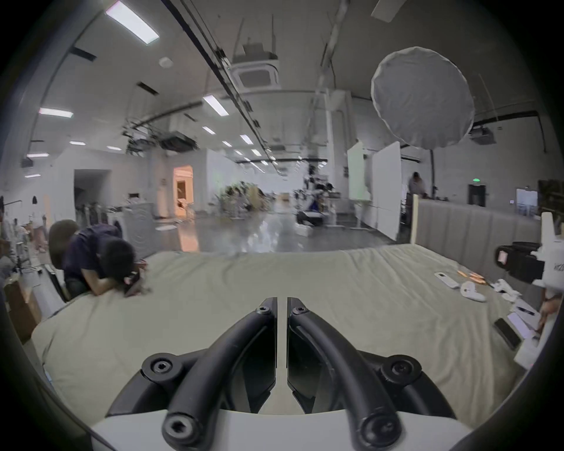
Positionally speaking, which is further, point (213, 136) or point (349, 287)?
point (213, 136)

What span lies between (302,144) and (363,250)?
7235 mm

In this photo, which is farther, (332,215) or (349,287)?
(332,215)

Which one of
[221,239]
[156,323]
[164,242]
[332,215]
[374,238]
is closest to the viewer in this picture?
[156,323]

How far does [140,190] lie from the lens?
5276mm

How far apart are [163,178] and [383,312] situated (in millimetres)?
8434

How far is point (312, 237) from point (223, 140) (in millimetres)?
6667

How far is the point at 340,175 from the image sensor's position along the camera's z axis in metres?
5.538

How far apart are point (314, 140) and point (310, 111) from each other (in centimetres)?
137.4

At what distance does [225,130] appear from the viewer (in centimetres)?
645.8

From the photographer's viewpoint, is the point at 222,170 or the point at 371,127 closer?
the point at 371,127

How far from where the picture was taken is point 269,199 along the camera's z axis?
6.951 m

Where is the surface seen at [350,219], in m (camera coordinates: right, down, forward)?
(2.072, -0.199, 4.839)

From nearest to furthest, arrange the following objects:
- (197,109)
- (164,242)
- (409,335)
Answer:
(409,335) < (164,242) < (197,109)

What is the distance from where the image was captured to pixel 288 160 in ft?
22.948

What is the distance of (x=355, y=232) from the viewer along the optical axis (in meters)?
3.494

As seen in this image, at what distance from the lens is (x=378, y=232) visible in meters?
3.437

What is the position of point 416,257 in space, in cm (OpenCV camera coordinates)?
(81.5, 19.1, 79.7)

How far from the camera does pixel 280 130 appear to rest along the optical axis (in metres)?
6.930

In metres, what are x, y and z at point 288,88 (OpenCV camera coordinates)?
(0.237, -4.978, 4.689)

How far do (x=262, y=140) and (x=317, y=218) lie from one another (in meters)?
5.157

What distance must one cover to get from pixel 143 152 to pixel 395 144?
877.2cm

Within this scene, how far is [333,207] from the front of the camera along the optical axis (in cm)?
442.7
